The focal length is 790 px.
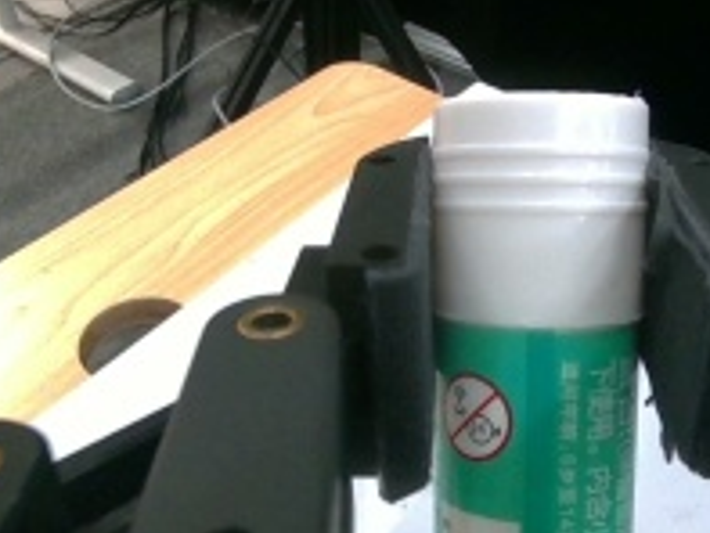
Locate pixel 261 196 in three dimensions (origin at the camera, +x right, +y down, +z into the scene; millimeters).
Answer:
(-47, -37, 425)

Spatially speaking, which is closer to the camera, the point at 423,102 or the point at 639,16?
the point at 423,102

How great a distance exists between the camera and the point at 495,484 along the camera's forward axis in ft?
0.295

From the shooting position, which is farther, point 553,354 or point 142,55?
point 142,55

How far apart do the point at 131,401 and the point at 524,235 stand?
0.249m

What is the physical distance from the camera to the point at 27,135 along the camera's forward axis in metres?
1.500

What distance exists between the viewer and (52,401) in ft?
1.085

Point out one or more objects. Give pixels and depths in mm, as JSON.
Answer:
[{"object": "green tube", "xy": [538, 480], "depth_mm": 88}]

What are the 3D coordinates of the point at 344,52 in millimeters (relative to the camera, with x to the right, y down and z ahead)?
(-15, -397, 1477)

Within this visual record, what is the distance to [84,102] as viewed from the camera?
5.181ft

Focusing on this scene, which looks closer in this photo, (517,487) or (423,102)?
(517,487)

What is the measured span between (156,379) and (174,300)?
6.2cm

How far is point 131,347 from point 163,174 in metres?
0.137

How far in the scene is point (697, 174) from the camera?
0.299 feet

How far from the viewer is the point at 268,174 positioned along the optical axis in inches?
17.21

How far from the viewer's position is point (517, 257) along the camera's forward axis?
87 millimetres

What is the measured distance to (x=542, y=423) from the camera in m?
0.087

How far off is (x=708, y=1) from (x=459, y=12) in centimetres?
44.6
